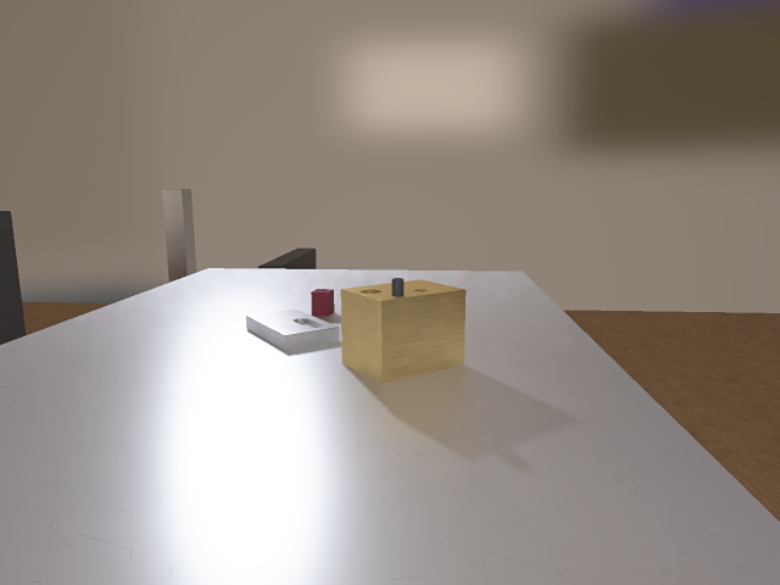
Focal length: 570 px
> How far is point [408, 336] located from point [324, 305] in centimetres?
25.8 centimeters
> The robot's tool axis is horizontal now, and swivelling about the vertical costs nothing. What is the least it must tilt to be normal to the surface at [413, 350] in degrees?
0 deg
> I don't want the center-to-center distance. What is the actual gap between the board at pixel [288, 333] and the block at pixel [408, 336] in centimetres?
7.2 centimeters
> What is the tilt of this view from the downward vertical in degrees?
79 deg
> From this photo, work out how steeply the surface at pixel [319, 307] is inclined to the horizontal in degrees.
90 deg
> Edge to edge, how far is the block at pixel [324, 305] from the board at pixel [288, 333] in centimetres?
3.1 centimeters
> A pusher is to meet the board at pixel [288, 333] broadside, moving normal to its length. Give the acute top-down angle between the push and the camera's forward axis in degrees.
56 deg
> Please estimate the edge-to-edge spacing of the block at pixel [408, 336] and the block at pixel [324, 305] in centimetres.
18.0 centimeters
